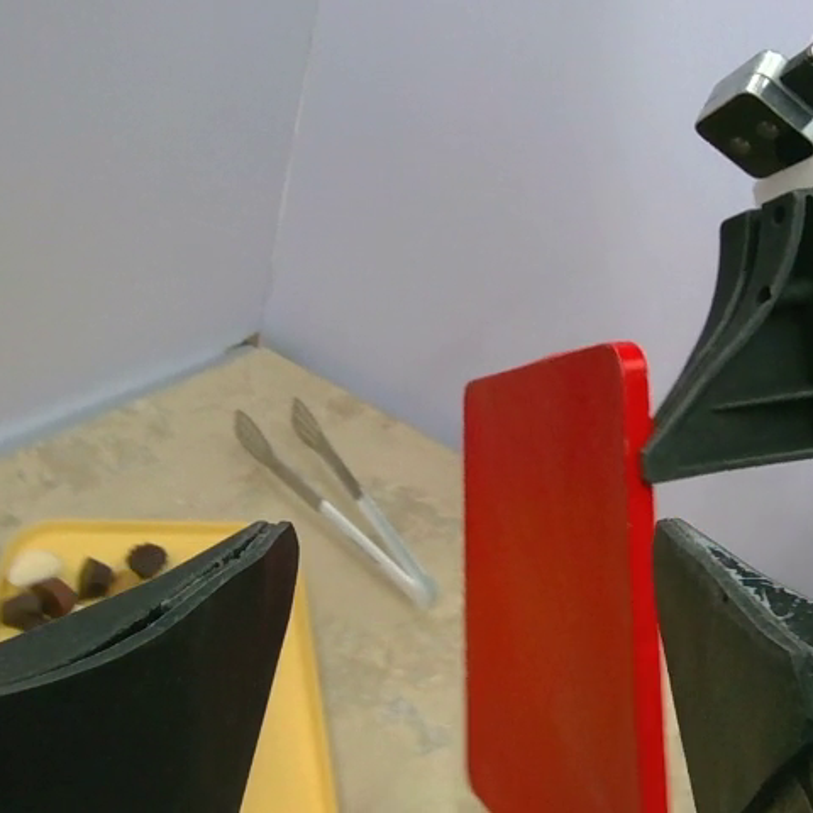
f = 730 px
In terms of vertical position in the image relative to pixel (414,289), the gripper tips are further down.
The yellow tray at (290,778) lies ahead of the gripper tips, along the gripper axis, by 6.6 centimetres.
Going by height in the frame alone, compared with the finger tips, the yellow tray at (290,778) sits lower.
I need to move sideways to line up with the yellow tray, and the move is 13.9 centimetres to the left.
